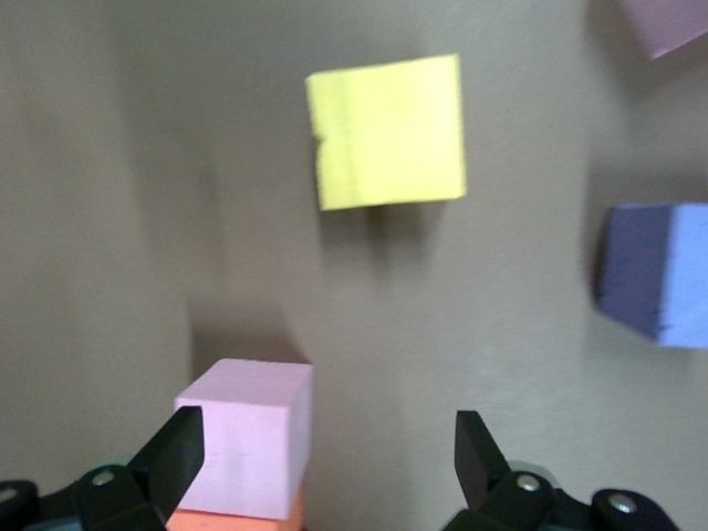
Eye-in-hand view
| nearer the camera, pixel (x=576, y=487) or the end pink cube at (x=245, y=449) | end pink cube at (x=245, y=449) |
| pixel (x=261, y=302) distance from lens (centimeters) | 26.2 |
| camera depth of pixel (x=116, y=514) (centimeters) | 8.4 |
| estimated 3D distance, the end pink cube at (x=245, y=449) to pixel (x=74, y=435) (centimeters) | 16.0 |
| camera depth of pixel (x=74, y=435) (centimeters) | 29.0 |
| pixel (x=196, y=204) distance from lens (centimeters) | 25.6 |
